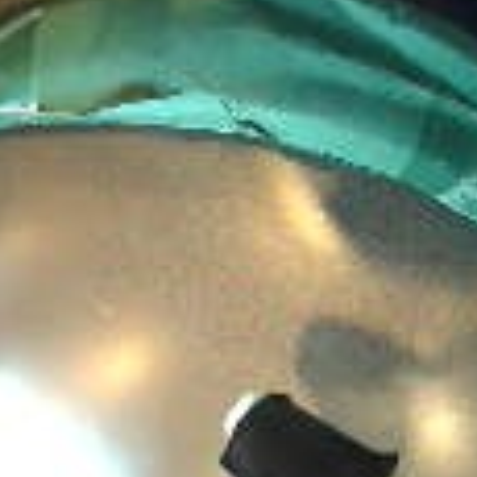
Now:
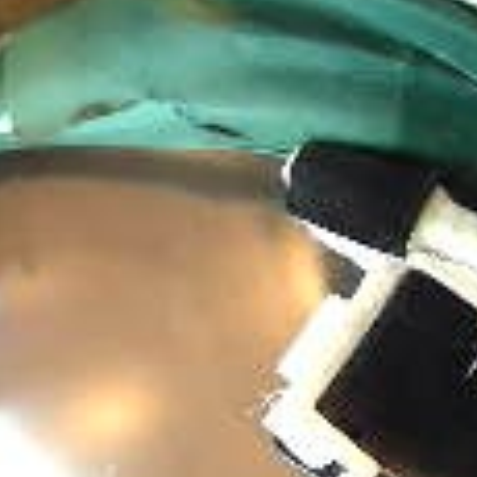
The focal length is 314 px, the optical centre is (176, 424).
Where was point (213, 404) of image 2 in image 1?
[204, 343]
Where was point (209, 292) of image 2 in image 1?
[185, 214]
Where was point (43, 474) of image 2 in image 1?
[41, 436]
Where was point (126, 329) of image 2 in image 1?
[99, 269]
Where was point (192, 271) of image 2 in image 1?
[164, 193]
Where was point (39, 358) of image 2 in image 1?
[16, 315]
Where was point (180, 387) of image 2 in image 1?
[165, 328]
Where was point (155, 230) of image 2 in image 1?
[117, 153]
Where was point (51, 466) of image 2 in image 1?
[47, 426]
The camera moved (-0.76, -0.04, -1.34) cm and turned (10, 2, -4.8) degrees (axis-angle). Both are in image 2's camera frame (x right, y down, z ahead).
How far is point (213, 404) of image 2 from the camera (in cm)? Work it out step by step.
Same point in image 1: (204, 343)
Lens distortion: small
Corrected for the turn = (204, 343) rotated by (-10, -2, 4.8) degrees = (197, 402)
Parallax in x = 197 - 213 = -16 px
Pixels from centre = 197 - 176 = 21 px
Depth = (focal length × move right - pixels from centre × move ahead) / parallax = (314 × (-0.76) - 21 × (-1.34)) / (-16) = (-238.64 - (-28.14)) / (-16) = -210.5 / (-16) = 13.2 cm
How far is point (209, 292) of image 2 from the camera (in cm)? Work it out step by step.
Same point in image 1: (185, 214)
Lens distortion: too large to triangulate
Estimated depth ≈ 10.9 cm
